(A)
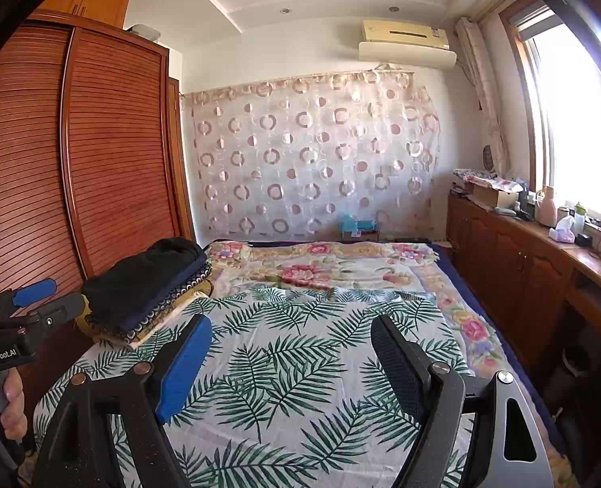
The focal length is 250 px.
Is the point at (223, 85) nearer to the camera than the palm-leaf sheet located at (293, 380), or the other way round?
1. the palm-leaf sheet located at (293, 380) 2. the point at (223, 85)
1
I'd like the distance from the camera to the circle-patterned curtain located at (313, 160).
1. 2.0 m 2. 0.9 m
1
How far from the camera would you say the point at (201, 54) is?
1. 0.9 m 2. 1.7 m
2
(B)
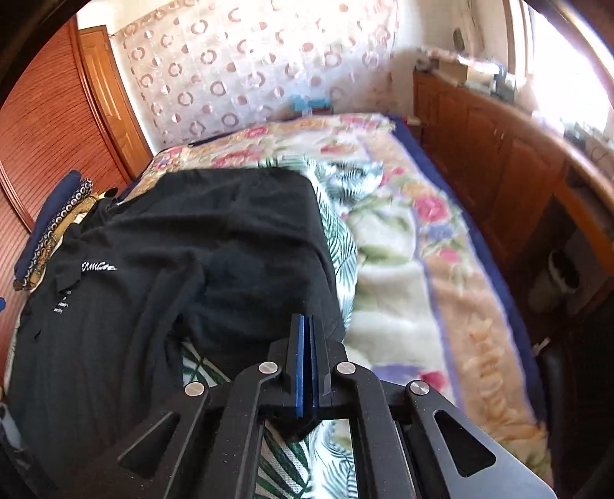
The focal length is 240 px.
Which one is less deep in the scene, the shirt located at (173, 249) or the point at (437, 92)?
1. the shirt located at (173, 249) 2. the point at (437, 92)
1
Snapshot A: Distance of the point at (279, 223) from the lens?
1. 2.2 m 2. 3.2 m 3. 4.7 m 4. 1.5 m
1
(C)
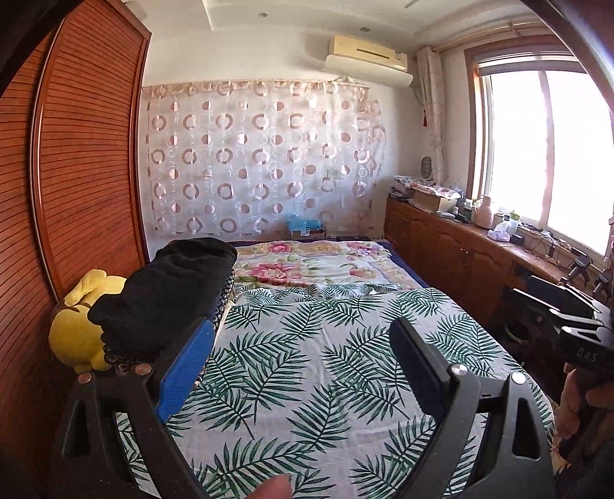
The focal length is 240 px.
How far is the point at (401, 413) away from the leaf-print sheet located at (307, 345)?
0.2 m
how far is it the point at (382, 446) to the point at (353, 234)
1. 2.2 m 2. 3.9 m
1
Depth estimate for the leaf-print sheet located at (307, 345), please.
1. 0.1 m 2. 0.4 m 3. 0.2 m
2
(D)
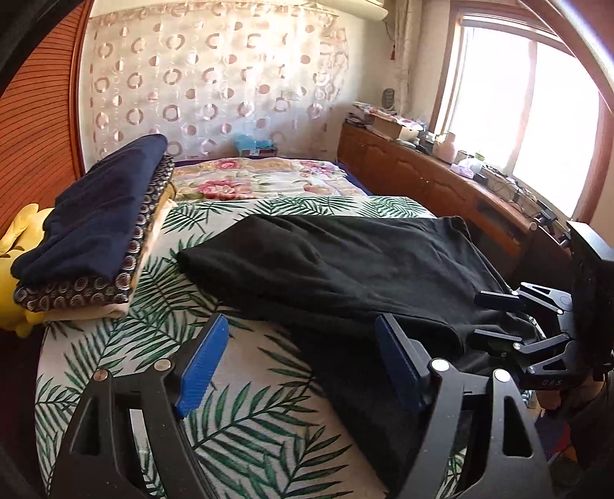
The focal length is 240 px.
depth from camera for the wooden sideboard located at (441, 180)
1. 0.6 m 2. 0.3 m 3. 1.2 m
3
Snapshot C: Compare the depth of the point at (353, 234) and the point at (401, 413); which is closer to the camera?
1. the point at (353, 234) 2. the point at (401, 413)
2
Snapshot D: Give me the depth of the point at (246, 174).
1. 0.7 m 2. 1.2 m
2
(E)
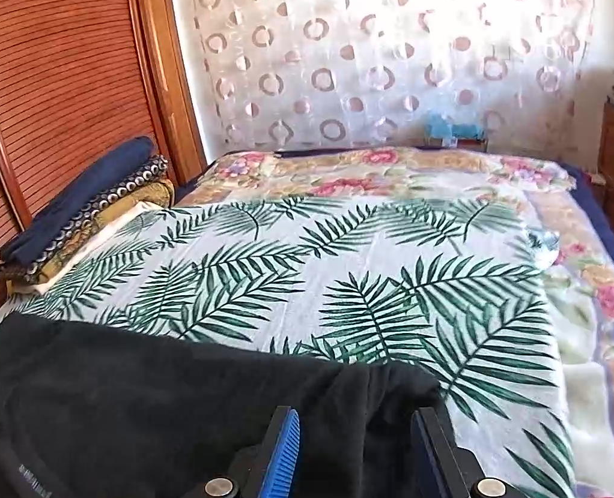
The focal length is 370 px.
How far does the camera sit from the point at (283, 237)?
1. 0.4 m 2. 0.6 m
1
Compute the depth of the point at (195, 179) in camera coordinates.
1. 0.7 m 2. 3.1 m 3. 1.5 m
3
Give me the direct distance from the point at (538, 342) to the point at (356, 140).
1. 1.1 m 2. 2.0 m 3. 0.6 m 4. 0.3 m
2
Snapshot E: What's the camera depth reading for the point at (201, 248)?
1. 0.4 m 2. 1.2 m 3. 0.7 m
1
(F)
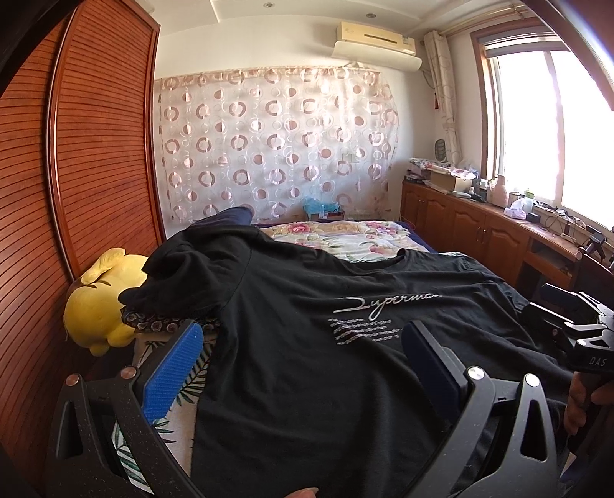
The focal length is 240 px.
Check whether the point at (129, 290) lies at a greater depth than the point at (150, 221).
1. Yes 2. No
2
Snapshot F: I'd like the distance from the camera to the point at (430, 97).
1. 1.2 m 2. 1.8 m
2
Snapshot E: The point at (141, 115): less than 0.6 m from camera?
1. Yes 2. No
2
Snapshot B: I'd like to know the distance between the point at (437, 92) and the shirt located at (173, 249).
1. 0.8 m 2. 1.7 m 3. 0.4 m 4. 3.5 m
2
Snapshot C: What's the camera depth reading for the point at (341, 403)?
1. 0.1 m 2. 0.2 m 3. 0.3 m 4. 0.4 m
3
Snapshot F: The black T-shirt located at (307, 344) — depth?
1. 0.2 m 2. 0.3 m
2
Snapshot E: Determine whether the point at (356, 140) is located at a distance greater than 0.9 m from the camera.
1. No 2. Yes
2
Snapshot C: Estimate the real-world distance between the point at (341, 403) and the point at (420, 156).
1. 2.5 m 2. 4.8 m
1
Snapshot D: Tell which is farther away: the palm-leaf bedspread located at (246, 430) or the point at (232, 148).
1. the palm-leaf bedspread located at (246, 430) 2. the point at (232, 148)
2
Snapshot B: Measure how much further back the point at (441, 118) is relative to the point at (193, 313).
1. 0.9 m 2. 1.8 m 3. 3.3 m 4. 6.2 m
1
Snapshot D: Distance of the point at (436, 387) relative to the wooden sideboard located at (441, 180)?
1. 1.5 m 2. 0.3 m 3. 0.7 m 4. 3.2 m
1
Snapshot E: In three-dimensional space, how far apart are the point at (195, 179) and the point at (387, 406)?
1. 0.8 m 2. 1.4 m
2
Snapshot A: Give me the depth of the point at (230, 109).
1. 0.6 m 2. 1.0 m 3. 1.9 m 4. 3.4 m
3
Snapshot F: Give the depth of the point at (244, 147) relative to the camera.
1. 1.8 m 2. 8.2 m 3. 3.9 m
1
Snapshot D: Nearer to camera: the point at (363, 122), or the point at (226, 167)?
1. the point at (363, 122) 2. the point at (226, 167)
2
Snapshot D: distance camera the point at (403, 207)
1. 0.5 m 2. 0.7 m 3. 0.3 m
1
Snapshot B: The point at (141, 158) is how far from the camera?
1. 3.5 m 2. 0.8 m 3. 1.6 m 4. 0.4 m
3
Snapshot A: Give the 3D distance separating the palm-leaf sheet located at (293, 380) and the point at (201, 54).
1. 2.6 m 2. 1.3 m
1
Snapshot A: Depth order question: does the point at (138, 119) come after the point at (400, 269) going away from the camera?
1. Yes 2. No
2
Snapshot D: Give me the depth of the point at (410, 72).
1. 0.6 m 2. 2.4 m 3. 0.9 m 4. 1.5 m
4
